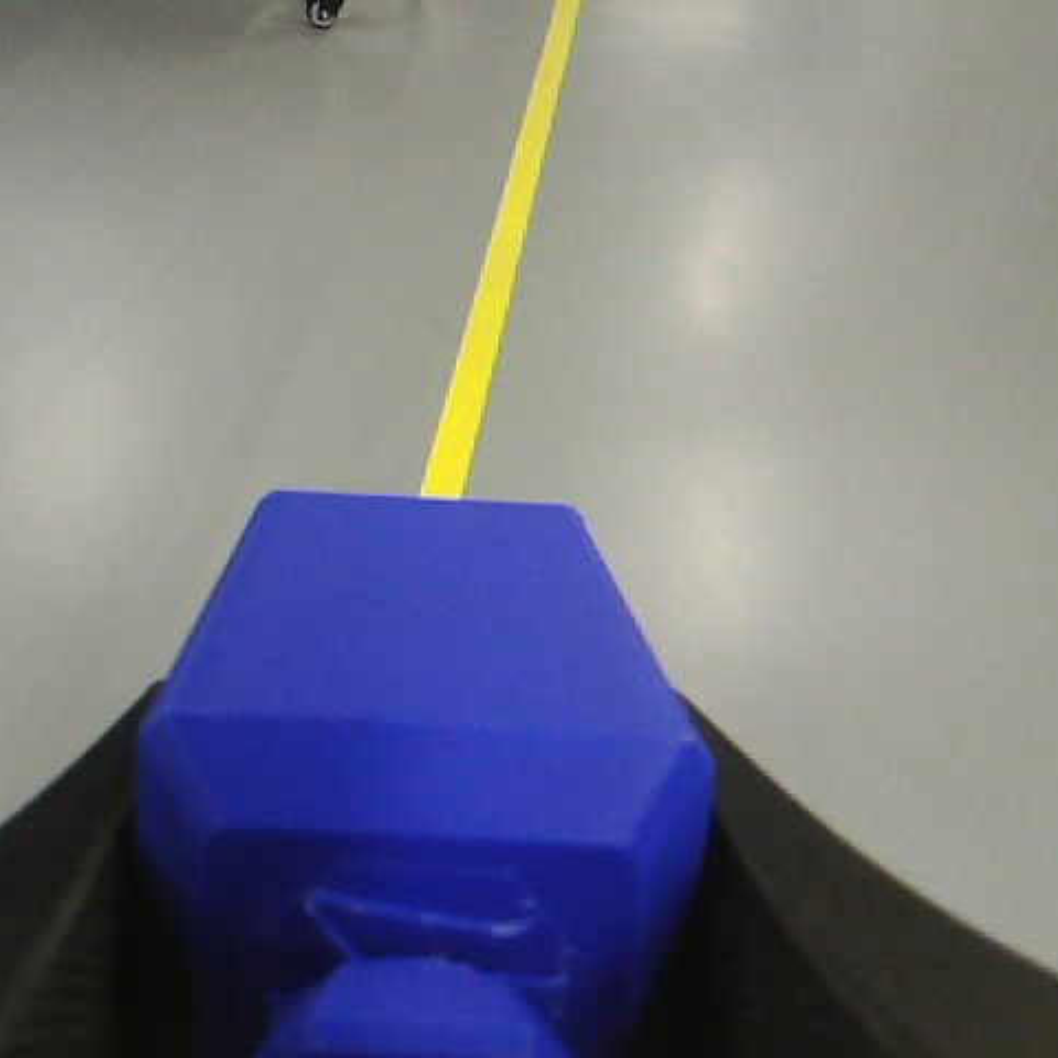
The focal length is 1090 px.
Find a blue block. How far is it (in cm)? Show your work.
Pixel: (424, 748)
Edges: (139, 775), (710, 775)
Span in pixels = 710 - 139 = 571 px
Real span ≈ 4.9 cm
Distance from the camera = focal length × real span / span in pixels = 1090 × 4.9 / 571 = 9.4 cm
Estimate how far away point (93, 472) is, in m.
1.458
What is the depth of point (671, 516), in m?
1.481
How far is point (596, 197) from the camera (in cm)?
201.2
